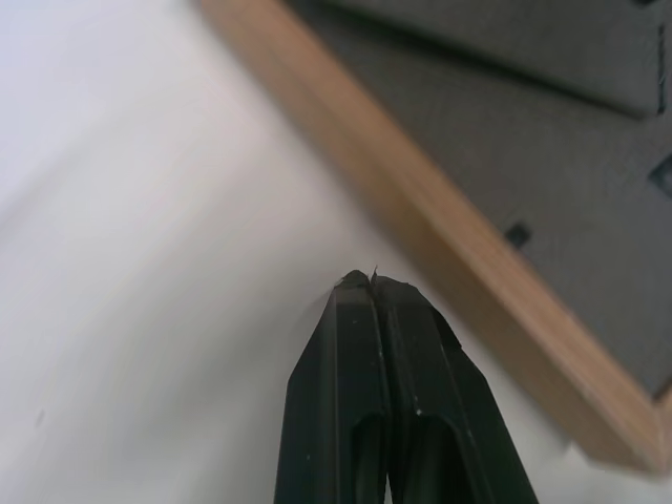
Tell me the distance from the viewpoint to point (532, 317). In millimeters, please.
83 millimeters
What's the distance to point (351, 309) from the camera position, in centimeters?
7.5 centimeters
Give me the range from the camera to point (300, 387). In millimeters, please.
63 millimeters
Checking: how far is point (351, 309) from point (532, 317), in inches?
1.5 inches
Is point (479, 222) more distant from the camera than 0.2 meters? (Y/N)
N
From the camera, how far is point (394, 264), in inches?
4.1 inches
